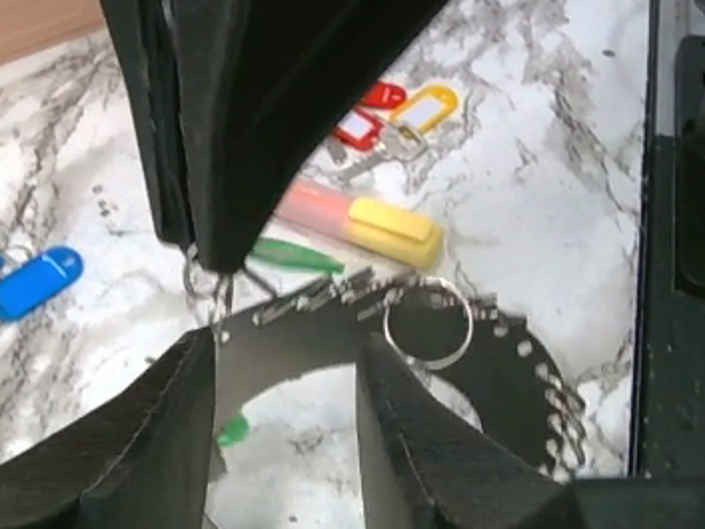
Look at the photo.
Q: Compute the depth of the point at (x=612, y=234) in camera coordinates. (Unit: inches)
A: 15.2 inches
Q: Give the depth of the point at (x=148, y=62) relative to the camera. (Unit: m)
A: 0.136 metres
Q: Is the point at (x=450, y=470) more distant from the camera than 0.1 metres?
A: no
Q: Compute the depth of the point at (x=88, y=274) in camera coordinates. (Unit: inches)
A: 14.6 inches
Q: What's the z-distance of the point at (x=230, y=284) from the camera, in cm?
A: 35.9 centimetres
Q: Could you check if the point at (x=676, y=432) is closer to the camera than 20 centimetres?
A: no
